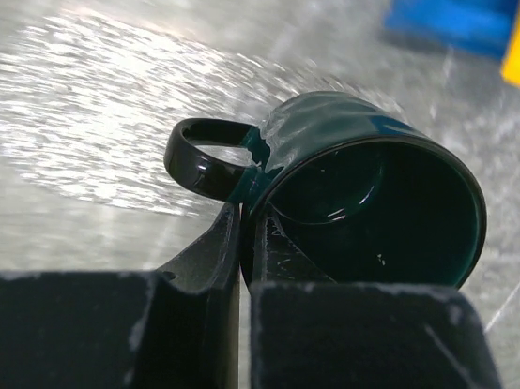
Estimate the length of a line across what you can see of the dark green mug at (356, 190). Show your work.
Actual size ≈ 11.9 cm
Edge pixels: (166, 148), (486, 219)
Apparent size = √((486 − 166)² + (219 − 148)²) = 328 px
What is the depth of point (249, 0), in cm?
23.7
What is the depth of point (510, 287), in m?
0.320
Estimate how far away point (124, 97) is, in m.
0.238
